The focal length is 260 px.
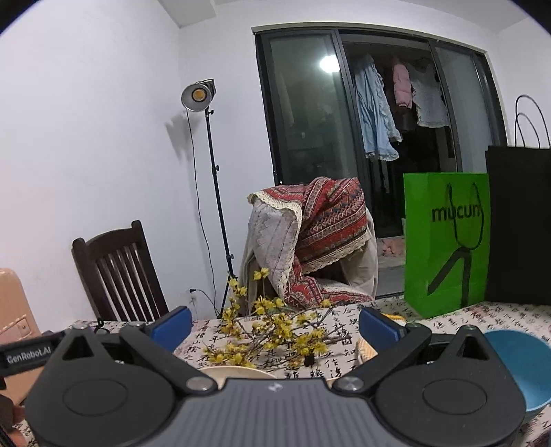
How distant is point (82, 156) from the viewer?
67.7 cm

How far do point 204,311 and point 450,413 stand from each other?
172.9 centimetres

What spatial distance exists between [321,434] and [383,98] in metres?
2.75

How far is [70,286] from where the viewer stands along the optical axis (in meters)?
0.59

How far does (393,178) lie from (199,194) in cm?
240.4

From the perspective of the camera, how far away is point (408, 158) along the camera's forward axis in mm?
2863

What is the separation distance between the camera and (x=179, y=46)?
1465 millimetres

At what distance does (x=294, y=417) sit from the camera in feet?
0.14

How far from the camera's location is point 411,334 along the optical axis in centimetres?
7.8

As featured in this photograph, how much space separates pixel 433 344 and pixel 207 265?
1791 millimetres

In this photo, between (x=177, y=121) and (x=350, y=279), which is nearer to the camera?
(x=350, y=279)

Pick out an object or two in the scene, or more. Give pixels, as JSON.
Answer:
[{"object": "table", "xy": [499, 316]}]

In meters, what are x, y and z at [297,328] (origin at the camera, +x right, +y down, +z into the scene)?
(0.033, 0.129, 0.398)

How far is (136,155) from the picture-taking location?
1.05 metres

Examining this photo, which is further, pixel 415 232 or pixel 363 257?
pixel 363 257

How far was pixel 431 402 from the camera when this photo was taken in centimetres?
4.2

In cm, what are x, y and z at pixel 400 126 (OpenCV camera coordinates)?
(132.9, -131.9, 229.3)

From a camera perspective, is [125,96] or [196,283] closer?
[125,96]
